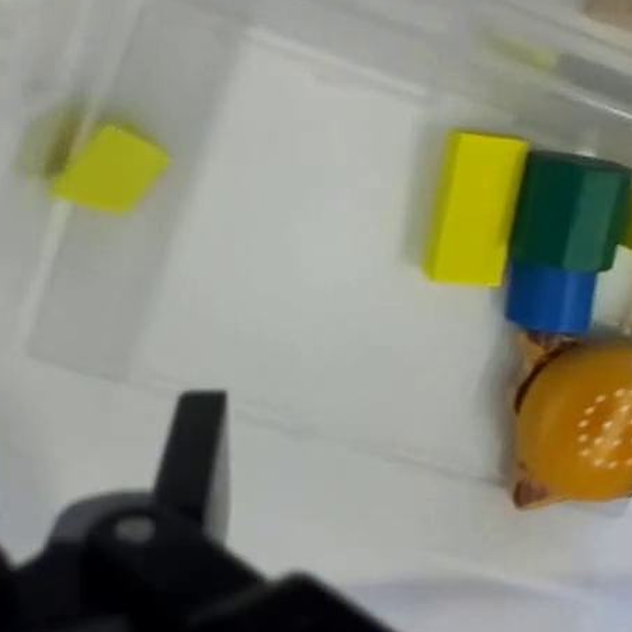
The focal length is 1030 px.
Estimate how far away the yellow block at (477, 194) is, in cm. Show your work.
True size ≈ 6.0 cm
Opposite edges: (460, 284), (489, 136)
Apparent size = √((489 - 460)² + (284 - 136)²) = 151 px
Distance from the camera = focal length · true size / apparent size = 1030 · 6.0 / 151 = 40.9 cm
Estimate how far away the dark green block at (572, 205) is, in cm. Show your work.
True size ≈ 4.3 cm
Opposite edges: (561, 268), (582, 156)
Apparent size = √((582 - 561)² + (268 - 156)²) = 114 px
Distance from the camera = focal length · true size / apparent size = 1030 · 4.3 / 114 = 38.9 cm
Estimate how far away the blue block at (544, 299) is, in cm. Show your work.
True size ≈ 3.4 cm
Opposite edges: (507, 294), (592, 306)
Apparent size = √((592 - 507)² + (306 - 294)²) = 86 px
Distance from the camera = focal length · true size / apparent size = 1030 · 3.4 / 86 = 40.7 cm
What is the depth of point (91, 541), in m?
0.11
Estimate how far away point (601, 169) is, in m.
0.39
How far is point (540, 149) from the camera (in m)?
0.41
